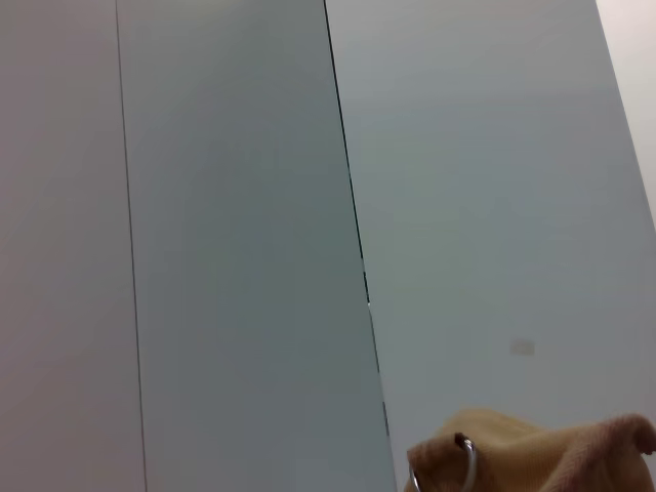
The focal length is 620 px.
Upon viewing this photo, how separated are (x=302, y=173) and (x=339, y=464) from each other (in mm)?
357

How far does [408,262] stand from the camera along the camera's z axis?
33.37 inches

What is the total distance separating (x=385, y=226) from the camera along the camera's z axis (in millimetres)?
856

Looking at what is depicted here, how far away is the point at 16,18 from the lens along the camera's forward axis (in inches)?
20.36

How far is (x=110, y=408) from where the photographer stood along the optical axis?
1.730ft

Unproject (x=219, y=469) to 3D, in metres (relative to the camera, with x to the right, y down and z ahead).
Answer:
(-0.098, 0.214, 0.608)

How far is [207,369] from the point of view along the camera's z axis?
617 millimetres

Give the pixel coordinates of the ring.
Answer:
(466, 466)

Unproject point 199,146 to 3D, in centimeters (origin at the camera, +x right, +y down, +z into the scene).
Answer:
(-12.8, -10.8, 65.8)

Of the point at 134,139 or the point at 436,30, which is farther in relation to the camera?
the point at 436,30

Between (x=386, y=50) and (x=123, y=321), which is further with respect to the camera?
(x=386, y=50)

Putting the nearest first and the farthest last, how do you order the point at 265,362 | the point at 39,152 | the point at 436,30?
the point at 39,152, the point at 265,362, the point at 436,30

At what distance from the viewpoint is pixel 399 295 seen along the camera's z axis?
84.7cm

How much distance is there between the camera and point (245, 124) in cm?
71.9

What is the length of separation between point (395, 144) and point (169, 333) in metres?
0.429

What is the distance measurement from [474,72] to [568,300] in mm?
330

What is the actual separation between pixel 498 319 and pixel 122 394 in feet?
1.624

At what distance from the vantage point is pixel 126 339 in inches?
21.68
